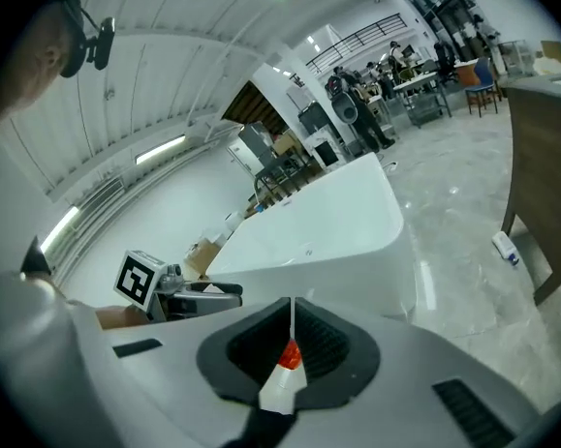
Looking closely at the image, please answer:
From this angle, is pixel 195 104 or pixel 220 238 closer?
pixel 195 104

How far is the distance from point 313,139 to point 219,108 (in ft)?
8.15

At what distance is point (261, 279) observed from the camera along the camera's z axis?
0.70 m

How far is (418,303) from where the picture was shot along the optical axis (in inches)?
18.93

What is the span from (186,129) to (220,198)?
207.2 cm

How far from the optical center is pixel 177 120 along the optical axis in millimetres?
2187

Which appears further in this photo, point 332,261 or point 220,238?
point 220,238

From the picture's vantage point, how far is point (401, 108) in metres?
1.75

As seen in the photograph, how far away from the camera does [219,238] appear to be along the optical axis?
3309 mm

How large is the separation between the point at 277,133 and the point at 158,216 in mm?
3874

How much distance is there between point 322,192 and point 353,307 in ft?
2.41

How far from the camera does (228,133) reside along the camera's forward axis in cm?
420.6

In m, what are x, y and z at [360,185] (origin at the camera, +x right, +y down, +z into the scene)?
(0.475, -0.234, 0.779)

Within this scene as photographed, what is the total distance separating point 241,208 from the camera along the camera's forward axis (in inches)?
181.09

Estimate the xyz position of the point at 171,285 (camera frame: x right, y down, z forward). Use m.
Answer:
(-0.157, 0.087, 0.175)

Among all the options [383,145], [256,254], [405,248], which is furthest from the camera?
[383,145]

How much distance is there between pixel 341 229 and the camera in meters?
1.01

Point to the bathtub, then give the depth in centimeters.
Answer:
(338, 218), 98.9 centimeters
